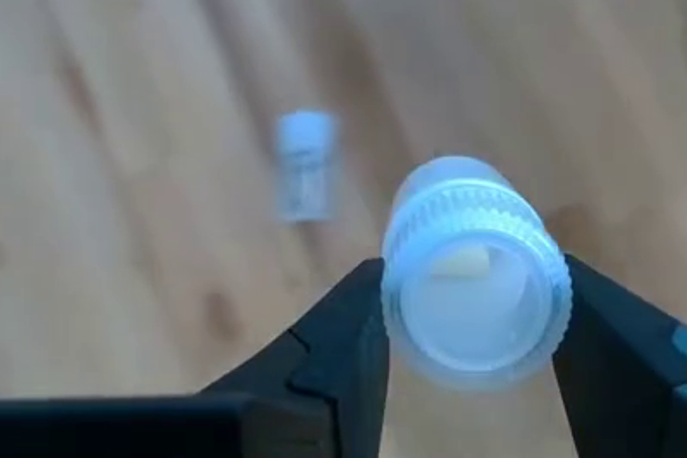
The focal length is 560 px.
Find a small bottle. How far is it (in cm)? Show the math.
Location: (477, 278)
Edges: (384, 273), (569, 273)
Apparent size = 569 - 384 = 185 px
Real size ≈ 3.0 cm
Depth = focal length * real size / apparent size = 560 * 3.0 / 185 = 9.1 cm
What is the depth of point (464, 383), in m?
0.091
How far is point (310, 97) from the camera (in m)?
0.351
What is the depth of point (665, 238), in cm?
33.4
